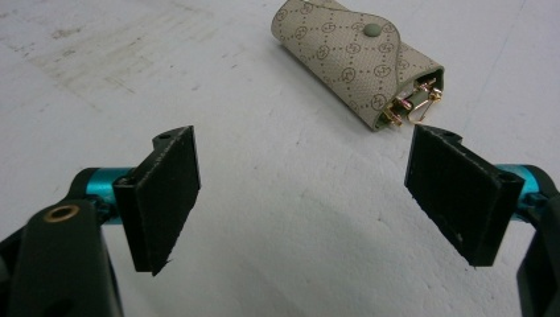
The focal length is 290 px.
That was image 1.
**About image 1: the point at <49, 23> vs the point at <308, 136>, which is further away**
the point at <49, 23>

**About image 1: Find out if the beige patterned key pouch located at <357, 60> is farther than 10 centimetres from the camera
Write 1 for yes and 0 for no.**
1

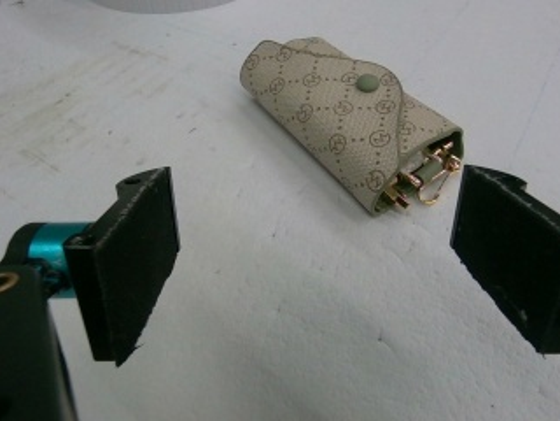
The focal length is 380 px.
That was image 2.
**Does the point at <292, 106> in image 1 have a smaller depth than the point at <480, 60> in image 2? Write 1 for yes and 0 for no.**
1

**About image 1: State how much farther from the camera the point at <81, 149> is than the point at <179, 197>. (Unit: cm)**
about 6.7 centimetres

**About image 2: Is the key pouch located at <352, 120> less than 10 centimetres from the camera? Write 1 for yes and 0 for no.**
0

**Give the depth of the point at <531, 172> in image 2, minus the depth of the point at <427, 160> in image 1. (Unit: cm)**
8.4 centimetres

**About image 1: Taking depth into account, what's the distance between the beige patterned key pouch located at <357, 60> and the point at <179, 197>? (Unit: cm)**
about 12.1 centimetres

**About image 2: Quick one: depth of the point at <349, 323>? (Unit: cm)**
about 13.8 centimetres

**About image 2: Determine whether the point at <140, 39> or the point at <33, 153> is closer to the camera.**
the point at <33, 153>

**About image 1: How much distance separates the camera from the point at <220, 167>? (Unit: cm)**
about 15.2 centimetres

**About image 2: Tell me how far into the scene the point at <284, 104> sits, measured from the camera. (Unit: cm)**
about 18.3 centimetres

